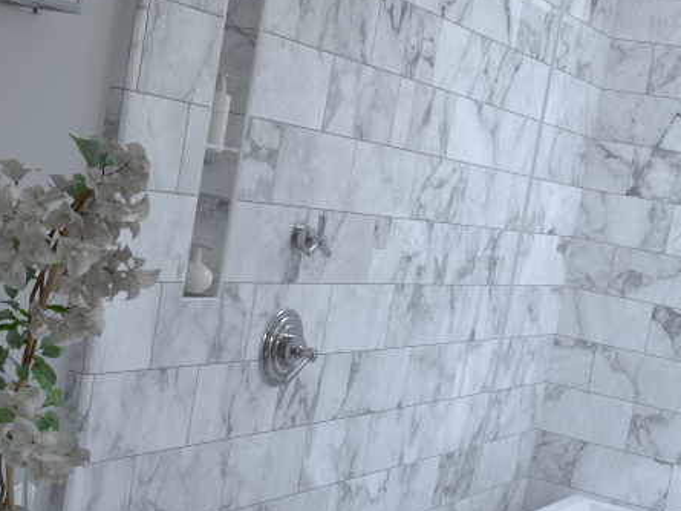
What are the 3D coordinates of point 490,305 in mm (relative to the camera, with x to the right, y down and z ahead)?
(657, 219, 5925)

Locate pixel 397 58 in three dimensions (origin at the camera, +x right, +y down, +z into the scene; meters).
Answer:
(0.25, -0.85, 5.97)

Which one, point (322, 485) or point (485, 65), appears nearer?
point (322, 485)

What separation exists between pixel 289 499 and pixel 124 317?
3.06ft

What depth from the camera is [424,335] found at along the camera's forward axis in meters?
5.61

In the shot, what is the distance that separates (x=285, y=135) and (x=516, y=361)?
1.45 meters

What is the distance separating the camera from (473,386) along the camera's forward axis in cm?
576

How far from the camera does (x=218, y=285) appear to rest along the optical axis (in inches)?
208

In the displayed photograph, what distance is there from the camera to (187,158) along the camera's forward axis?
5.50 meters

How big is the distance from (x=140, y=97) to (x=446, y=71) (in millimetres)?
3886

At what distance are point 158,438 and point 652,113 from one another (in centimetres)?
305

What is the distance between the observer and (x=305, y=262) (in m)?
5.42

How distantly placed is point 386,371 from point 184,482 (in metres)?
0.99

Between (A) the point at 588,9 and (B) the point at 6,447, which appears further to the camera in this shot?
(A) the point at 588,9

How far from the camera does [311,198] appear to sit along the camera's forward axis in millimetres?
5549

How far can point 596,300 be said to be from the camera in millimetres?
6272

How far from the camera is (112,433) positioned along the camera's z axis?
4.95 meters

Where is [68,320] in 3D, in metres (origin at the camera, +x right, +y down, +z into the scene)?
(-0.38, 0.09, 1.91)

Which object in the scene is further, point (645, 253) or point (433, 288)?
point (645, 253)

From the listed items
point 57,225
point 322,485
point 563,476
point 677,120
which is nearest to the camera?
point 57,225

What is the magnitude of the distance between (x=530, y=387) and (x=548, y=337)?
0.95ft

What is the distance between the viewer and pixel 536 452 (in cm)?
606

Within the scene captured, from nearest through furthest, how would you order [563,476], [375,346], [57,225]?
1. [57,225]
2. [375,346]
3. [563,476]
